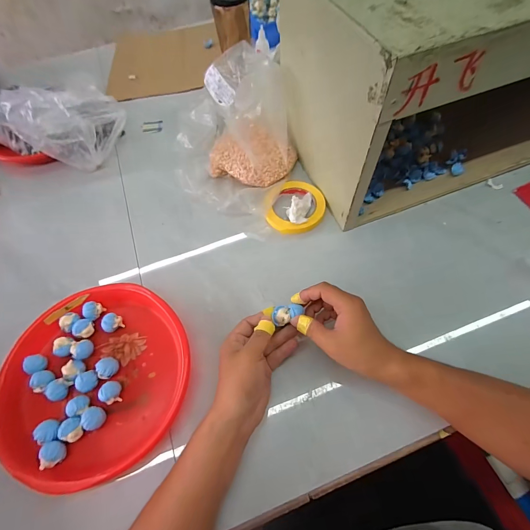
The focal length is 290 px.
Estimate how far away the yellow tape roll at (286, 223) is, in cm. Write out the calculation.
Edge pixels: (266, 210), (325, 210)
Physical size ≈ 10.9 cm
Size in the image = 325 - 266 = 59 px
Distance from the camera = focal length · physical size / size in the image = 290 · 10.9 / 59 = 53.6 cm
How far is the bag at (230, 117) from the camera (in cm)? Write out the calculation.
Edge pixels: (241, 41), (240, 209)
Physical size ≈ 32.1 cm
Size in the image = √((241 - 240)² + (209 - 41)²) = 168 px
Distance from the camera = focal length · physical size / size in the image = 290 · 32.1 / 168 = 55.4 cm
